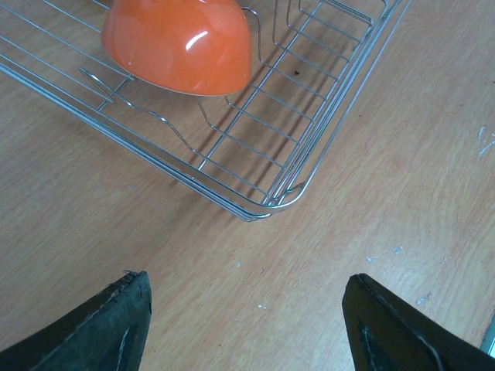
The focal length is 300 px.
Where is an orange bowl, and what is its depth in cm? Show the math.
Location: (188, 46)
Edge pixels: (104, 47), (250, 47)
Size in the image = 250 − 104 = 146 px
Physical size ≈ 10.4 cm
Distance = focal length × physical size / size in the image = 300 × 10.4 / 146 = 21.4 cm
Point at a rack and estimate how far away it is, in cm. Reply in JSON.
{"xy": [248, 148], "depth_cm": 29.9}
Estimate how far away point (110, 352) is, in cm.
7.6
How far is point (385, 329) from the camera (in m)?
0.067
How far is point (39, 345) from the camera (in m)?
0.056
